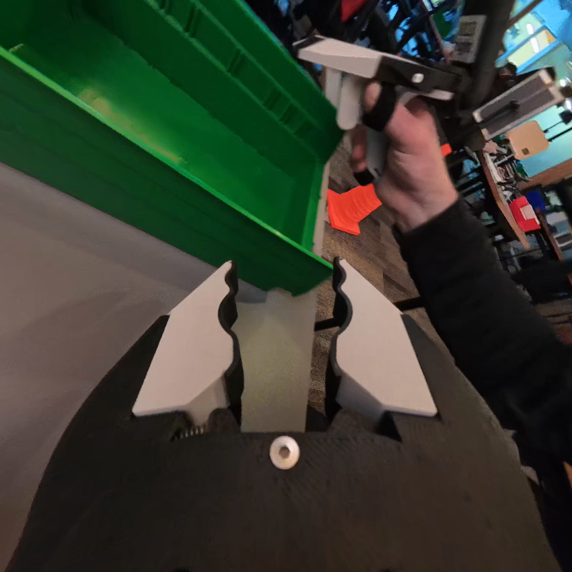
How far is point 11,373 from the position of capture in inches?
5.45

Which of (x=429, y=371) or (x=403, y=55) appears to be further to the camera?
(x=403, y=55)

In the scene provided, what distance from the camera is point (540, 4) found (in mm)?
3840

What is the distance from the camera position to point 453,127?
63.47 inches

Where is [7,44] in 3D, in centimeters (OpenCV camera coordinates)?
(-20.7, -17.9, 17.8)

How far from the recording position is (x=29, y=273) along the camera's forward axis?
0.508 ft

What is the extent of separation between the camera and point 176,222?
0.18 m

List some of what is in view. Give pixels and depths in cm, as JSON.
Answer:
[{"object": "black sleeve", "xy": [483, 294], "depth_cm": 30.0}, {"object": "orange wedge", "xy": [351, 208], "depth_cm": 162.1}, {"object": "green drawer", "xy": [161, 130], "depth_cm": 24.1}]

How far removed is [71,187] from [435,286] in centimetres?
39.0

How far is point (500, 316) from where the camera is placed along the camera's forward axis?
0.981 feet

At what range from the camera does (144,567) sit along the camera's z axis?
0.119 ft

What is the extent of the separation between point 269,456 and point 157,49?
36.0 centimetres

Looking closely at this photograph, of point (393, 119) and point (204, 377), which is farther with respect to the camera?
point (393, 119)

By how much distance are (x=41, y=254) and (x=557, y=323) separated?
5200 millimetres

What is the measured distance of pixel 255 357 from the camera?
235 mm

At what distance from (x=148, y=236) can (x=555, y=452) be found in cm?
47.6

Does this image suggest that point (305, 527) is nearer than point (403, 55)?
Yes

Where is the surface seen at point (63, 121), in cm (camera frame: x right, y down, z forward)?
(-10.9, -8.0, 11.7)
